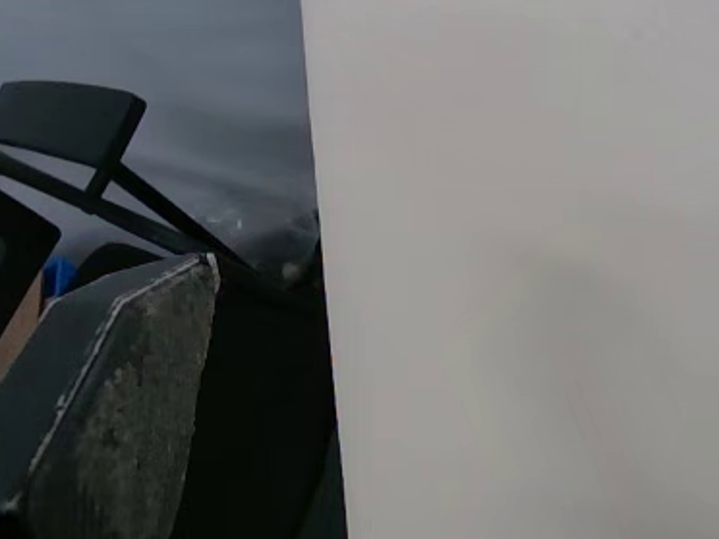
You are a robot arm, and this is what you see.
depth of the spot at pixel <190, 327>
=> About 0.091 metres
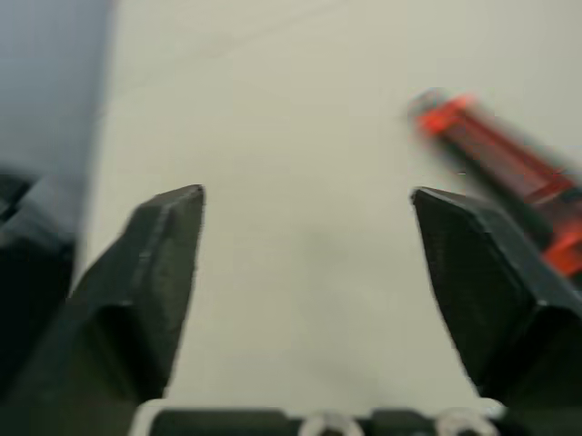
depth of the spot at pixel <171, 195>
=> About 0.087 metres
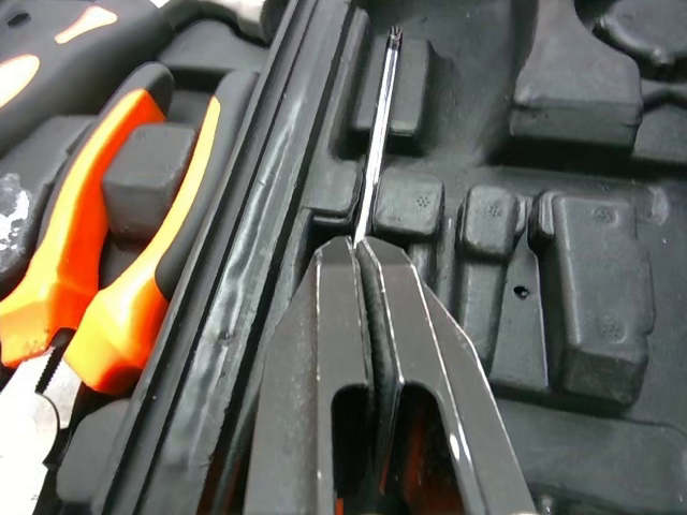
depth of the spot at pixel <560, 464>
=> About 0.091 metres
